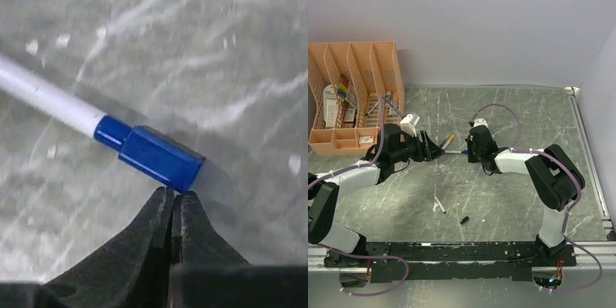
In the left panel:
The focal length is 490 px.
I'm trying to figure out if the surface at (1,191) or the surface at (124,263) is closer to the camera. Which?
surface at (124,263)
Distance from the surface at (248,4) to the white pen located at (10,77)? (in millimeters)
79
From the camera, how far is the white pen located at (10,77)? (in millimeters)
163
